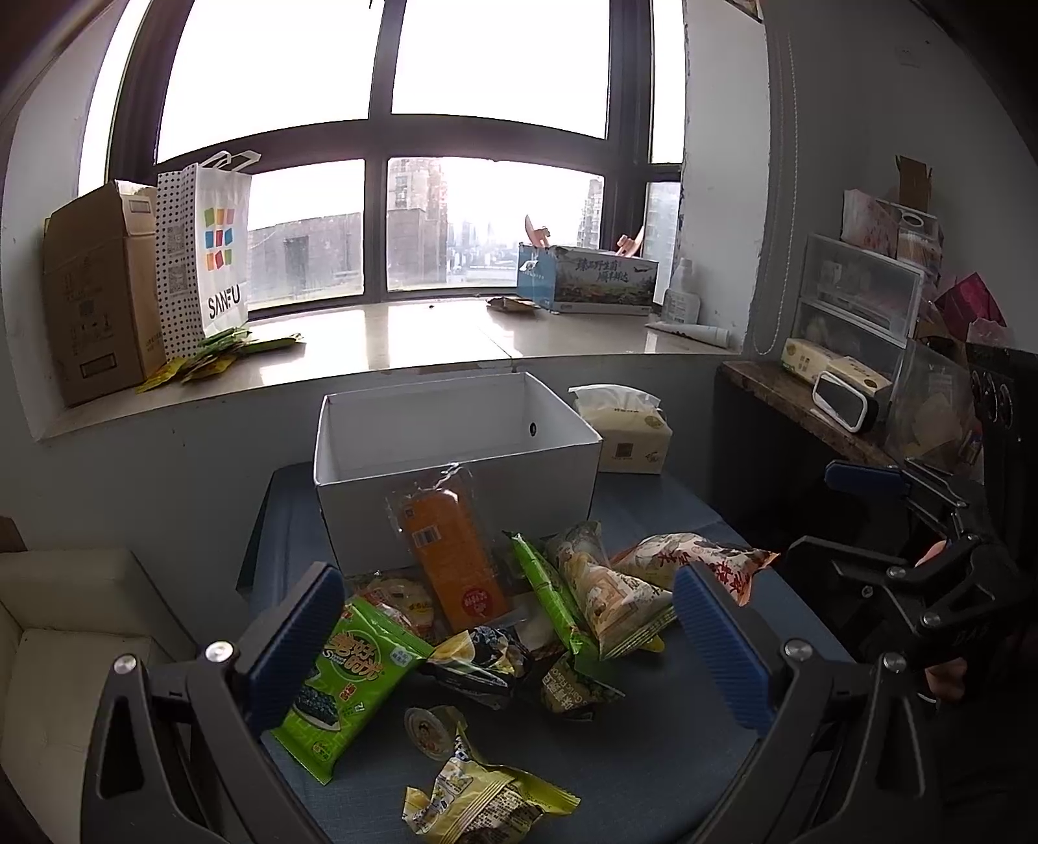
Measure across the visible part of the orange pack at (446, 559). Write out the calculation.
Real size ≈ 5.6 cm
Edges: (424, 569), (482, 544)
Size in pixels = √((482 − 424)² + (569 − 544)²) = 63 px
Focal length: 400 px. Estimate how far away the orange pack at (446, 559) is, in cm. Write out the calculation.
Distance = focal length × real size / size in pixels = 400 × 5.6 / 63 = 35.6 cm
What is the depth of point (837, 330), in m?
0.68
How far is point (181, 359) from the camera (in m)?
0.57
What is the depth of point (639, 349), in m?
0.70
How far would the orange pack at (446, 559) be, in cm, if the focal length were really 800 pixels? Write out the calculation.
Distance = focal length × real size / size in pixels = 800 × 5.6 / 63 = 71.1 cm
